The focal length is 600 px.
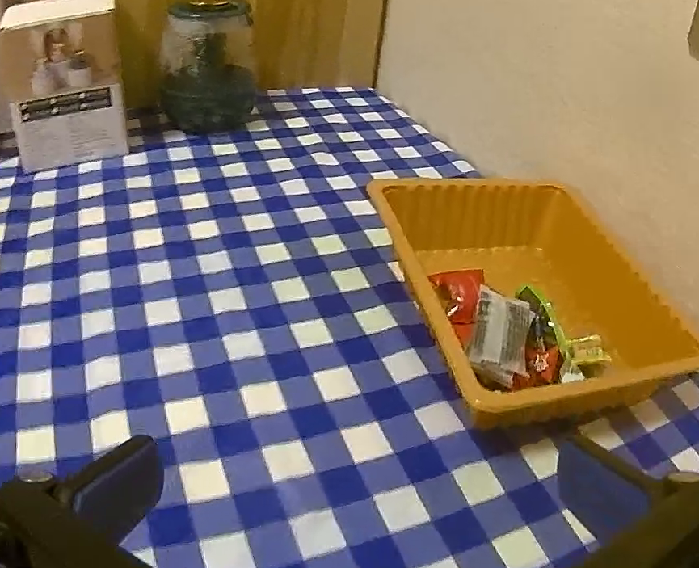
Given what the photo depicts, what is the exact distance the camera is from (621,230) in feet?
1.76

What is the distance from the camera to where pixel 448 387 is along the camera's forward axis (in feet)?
1.44

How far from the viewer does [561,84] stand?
0.57m

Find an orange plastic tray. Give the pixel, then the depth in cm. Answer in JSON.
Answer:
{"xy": [659, 300], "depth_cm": 44.6}

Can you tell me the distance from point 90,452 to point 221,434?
91mm

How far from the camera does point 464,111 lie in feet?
2.40

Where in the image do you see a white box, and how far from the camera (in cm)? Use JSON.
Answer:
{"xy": [66, 77], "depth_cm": 59.3}

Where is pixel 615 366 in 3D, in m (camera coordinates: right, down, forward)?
(0.223, 0.069, 0.470)

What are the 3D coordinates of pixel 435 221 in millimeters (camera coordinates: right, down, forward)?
(81, -59, 565)

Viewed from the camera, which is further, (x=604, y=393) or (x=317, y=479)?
(x=604, y=393)

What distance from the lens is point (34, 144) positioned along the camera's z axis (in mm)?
622

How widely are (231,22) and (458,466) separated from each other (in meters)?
0.56

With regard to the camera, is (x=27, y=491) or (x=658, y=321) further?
(x=658, y=321)

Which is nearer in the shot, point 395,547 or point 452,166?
point 395,547

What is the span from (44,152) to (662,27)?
660 millimetres

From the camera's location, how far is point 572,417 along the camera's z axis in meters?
0.42

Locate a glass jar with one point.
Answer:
(208, 66)

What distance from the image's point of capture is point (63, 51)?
572 millimetres

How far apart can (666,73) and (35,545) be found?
1.773 ft

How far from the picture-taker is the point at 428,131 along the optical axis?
32.13 inches
